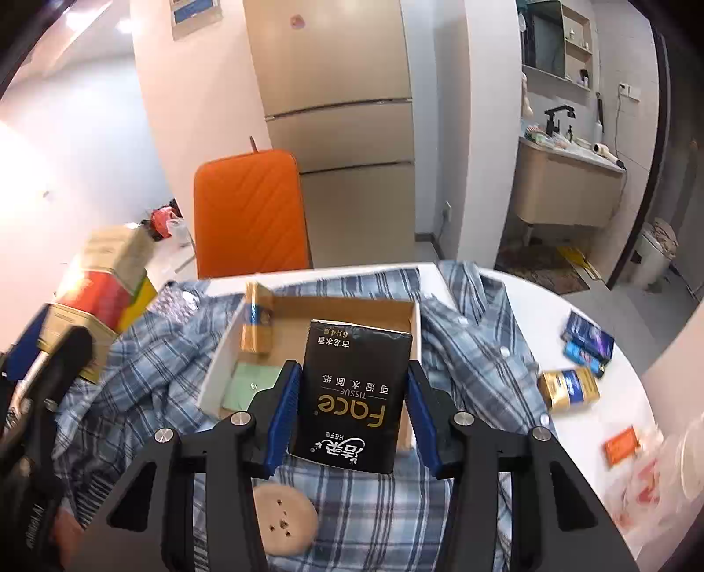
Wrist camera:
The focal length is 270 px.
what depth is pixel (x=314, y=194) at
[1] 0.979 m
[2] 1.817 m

1

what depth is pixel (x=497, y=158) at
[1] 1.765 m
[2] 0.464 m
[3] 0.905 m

3

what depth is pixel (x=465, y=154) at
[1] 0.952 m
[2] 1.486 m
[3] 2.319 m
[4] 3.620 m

1

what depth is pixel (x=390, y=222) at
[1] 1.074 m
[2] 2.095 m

1

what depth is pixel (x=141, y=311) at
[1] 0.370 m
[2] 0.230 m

1

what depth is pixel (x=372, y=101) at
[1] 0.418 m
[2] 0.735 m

2

